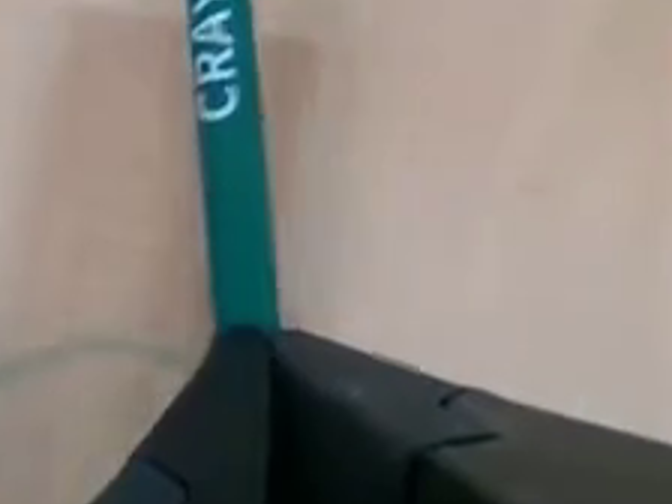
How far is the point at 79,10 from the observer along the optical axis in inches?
5.18

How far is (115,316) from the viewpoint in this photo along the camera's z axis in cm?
11.7

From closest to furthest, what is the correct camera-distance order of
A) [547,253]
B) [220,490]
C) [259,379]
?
[220,490] < [259,379] < [547,253]

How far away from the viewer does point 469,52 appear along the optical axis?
0.133 meters

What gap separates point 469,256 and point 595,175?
0.065 feet

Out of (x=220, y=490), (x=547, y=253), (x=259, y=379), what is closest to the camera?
(x=220, y=490)

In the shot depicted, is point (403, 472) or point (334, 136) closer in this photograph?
point (403, 472)

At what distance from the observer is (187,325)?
118 mm

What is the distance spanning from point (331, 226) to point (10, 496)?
0.166 feet

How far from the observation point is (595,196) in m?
0.127

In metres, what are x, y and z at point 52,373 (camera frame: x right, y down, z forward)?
(-0.034, 0.015, 0.114)

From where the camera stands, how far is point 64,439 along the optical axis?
0.367ft

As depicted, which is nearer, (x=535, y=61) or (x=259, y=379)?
(x=259, y=379)

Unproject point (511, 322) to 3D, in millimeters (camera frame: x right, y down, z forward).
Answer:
(20, 8, 121)

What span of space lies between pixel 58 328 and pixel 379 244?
4.1 centimetres

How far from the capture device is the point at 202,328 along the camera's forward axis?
0.118 m

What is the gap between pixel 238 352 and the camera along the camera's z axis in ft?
0.330

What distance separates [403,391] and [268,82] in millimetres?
58

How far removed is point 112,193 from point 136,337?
0.020 metres

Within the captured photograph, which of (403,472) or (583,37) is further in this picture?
(583,37)

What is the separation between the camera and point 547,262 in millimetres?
124

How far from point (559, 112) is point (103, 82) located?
0.196 feet

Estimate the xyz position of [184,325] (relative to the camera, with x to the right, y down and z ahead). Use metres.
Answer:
(-0.019, 0.009, 0.118)
